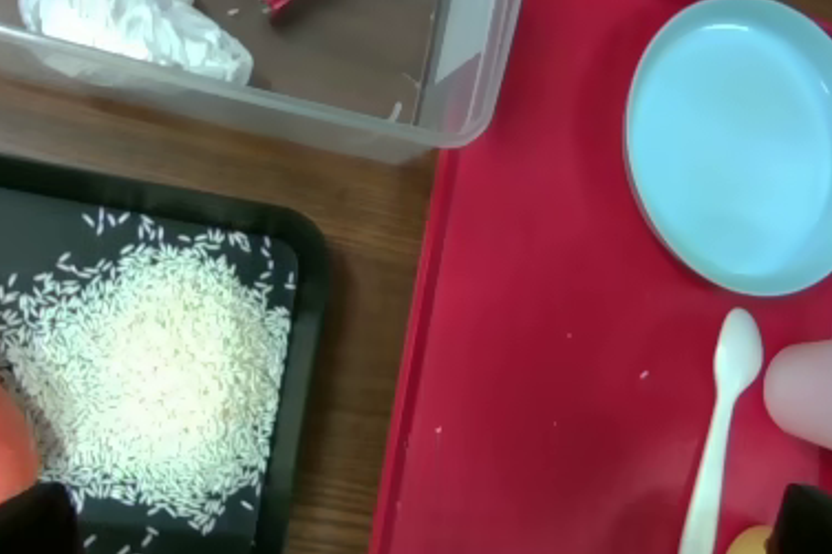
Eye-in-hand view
### Assess: does a 540 millimeters forward motion of the gripper take the fingertips past the tub at (453, 1)?
Yep

### Horizontally in the frame, is the tub at (453, 1) to the right or left of the hand?
Right

